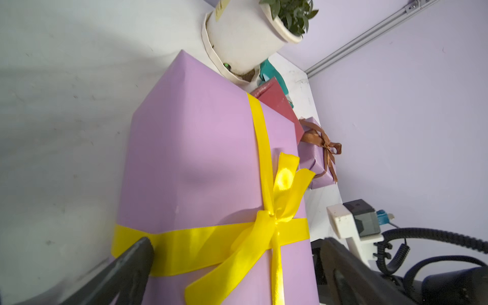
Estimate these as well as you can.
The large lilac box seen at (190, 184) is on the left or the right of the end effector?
left
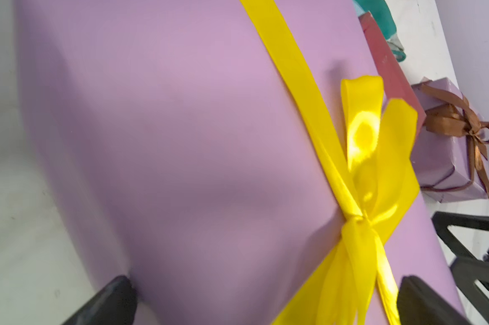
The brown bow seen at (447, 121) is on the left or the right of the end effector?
right
